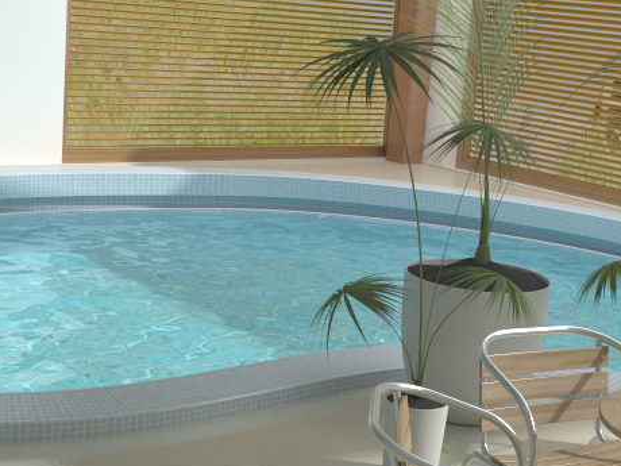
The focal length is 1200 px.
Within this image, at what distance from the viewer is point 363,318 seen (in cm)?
788

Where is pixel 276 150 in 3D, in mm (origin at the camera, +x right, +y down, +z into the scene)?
(-365, -890, 13098)

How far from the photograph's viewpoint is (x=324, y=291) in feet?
28.0

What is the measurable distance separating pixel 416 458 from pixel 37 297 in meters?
5.24

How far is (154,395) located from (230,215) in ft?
19.8

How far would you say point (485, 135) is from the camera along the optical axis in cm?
412

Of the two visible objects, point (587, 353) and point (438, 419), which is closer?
point (587, 353)

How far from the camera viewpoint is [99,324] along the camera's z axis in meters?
7.28

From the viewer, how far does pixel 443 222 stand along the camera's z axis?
11459 millimetres

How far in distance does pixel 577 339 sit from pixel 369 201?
159 inches

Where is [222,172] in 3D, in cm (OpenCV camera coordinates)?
(-82, -57, 1136)

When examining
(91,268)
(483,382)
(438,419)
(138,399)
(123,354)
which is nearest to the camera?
(483,382)

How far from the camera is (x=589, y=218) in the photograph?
35.1 feet

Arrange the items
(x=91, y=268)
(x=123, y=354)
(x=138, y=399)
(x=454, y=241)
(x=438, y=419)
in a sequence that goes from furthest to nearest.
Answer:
(x=454, y=241), (x=91, y=268), (x=123, y=354), (x=138, y=399), (x=438, y=419)

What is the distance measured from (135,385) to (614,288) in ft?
6.82

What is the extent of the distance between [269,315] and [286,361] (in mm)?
2077

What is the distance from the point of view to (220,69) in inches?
738

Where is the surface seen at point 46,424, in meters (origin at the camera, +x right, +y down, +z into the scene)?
(-1.02, 0.75, 4.73)

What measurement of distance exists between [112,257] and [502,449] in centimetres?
473

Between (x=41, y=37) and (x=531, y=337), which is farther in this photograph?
(x=41, y=37)

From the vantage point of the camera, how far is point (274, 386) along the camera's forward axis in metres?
5.32

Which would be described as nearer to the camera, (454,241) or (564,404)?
(564,404)

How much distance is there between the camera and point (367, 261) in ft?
31.5
